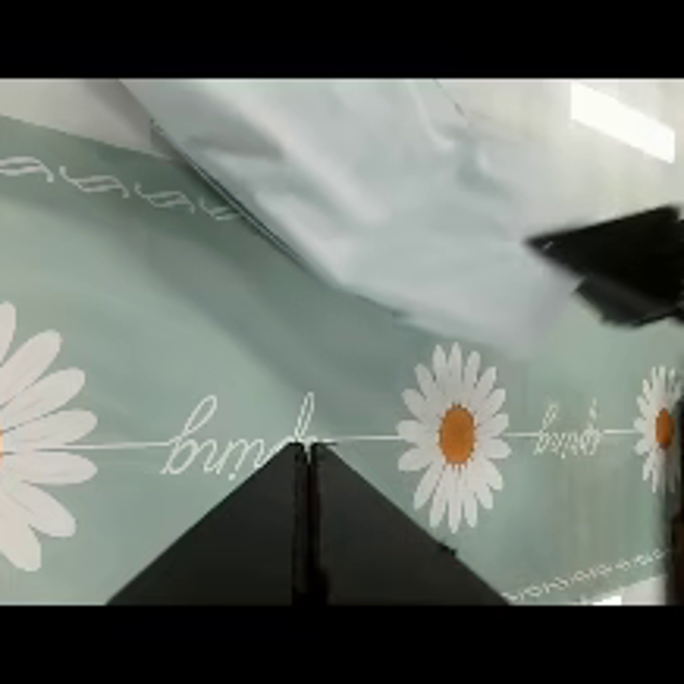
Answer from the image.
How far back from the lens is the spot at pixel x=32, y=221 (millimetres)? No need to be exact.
306 millimetres

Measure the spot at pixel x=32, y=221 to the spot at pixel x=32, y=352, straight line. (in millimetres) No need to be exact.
54 millimetres

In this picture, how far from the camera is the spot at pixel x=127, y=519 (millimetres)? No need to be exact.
328 millimetres

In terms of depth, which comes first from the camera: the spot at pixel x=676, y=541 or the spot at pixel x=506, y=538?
The spot at pixel x=506, y=538

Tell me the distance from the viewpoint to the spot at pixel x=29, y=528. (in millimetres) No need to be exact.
298 millimetres

